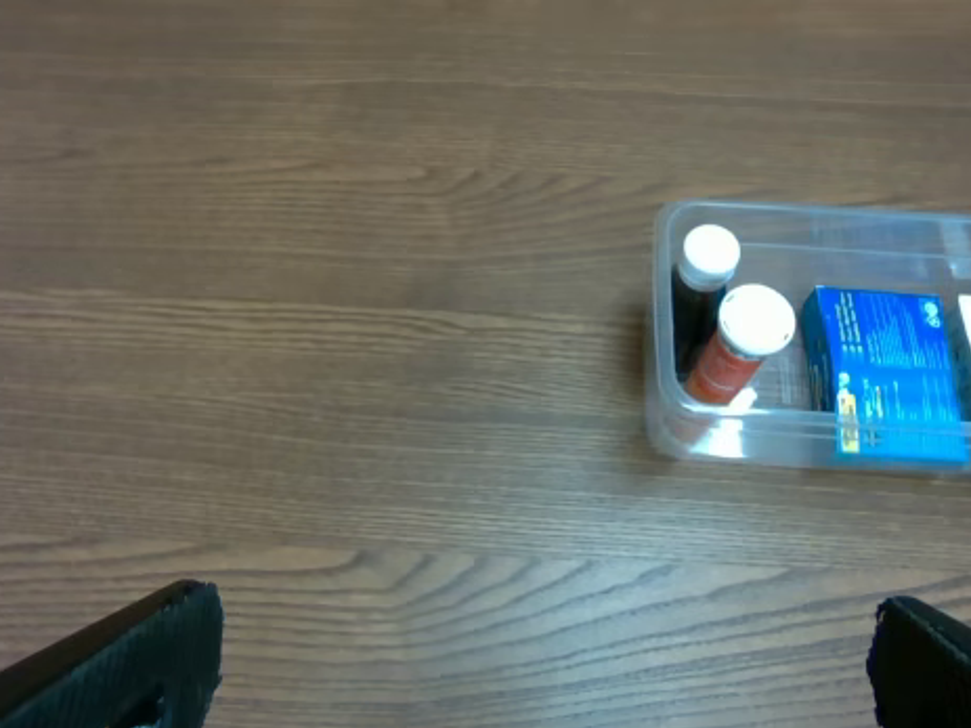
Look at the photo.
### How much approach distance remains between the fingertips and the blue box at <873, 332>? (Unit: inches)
About 12.8 in

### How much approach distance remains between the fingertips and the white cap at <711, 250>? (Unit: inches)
About 10.7 in

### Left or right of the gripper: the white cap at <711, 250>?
Right

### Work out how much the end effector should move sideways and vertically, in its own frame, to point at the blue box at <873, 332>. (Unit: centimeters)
Right: 20.5 cm / down: 8.8 cm

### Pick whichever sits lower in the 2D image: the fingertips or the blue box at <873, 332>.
The fingertips

